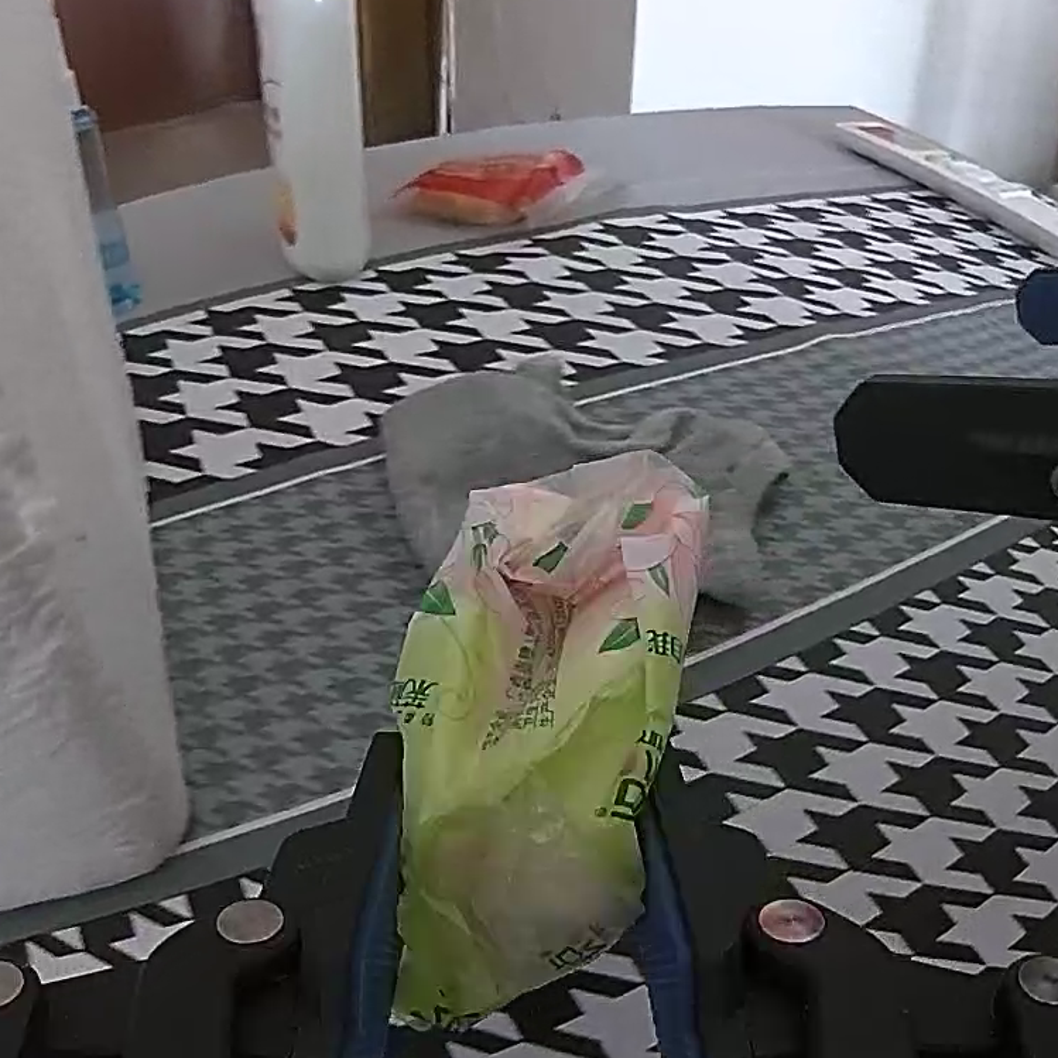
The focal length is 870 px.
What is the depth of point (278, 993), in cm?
6.9
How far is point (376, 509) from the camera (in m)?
0.236
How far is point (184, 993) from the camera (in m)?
0.064
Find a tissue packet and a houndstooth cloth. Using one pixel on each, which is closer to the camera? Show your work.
Tissue packet: at (547, 752), depth ≈ 9.8 cm
Houndstooth cloth: at (935, 794), depth ≈ 16.8 cm
Compare the depths: 9.8 < 16.8
Answer: tissue packet
